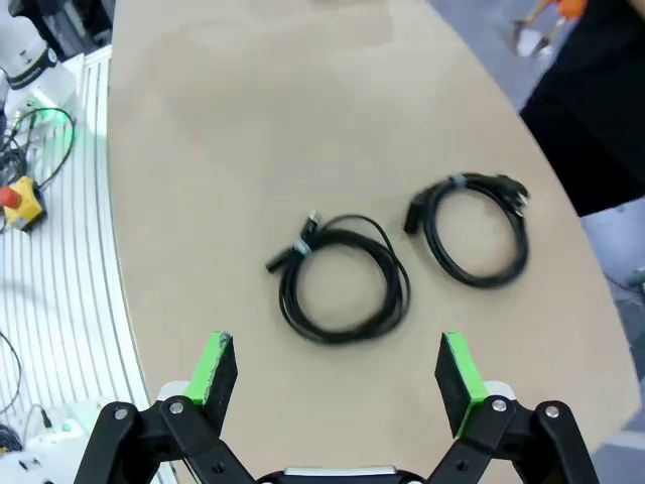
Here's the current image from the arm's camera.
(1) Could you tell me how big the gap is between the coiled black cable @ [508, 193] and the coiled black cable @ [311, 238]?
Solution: approximately 1.0 in
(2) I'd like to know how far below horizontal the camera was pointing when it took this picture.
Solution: approximately 71°
